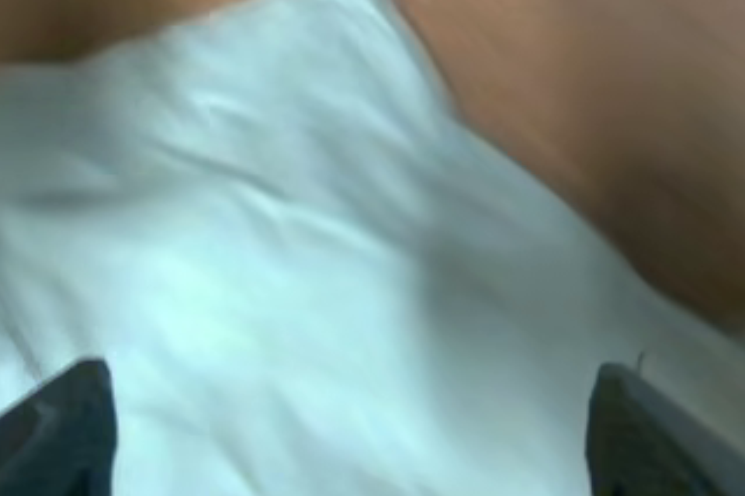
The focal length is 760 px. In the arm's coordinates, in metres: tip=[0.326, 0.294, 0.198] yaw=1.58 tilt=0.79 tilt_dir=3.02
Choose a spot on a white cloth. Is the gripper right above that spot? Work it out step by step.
White cloth: pixel (210, 206)
Going straight down, the gripper lands at: (282, 418)
Offset right in the picture ≈ -0.033 m
Offset up in the picture ≈ 0.082 m
Picture right, in the arm's axes = (cos(yaw), sin(yaw)) = (cos(1.58), sin(1.58)) = (-0.009, 1.000)
Picture up, in the arm's axes = (-sin(yaw), cos(yaw)) = (-1.000, -0.009)
Move = offset right × picture right + offset up × picture up = -0.033 × (-0.009, 1.000) + 0.082 × (-1.000, -0.009) = (-0.082, -0.034) m
Goal = tip + move = (0.326, 0.294) + (-0.082, -0.034) = (0.244, 0.260) m
Distance to move = √((-0.082)² + (-0.034)²) = 0.089 m
Lined up (within 0.02 m)? 0.089 ≥ 0.02, so no
